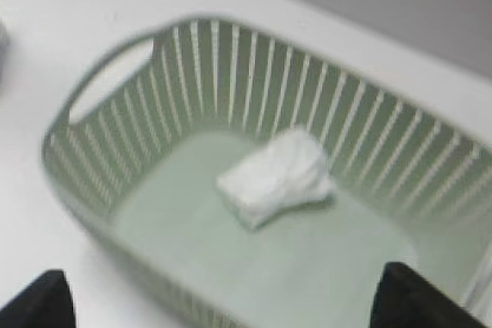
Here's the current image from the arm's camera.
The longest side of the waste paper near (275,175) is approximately 0.063 metres.
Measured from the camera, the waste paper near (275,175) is 0.333 metres away.
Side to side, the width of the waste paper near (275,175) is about 0.042 metres.
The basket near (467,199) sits 0.291 metres from the camera.
